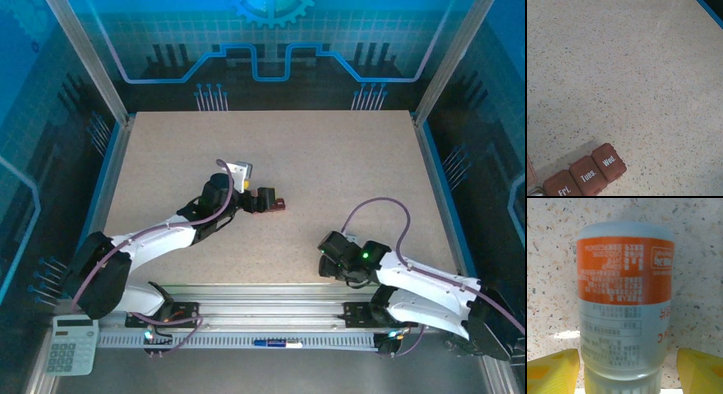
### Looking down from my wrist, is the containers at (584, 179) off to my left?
yes

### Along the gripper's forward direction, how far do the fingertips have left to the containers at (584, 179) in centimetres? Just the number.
7.9

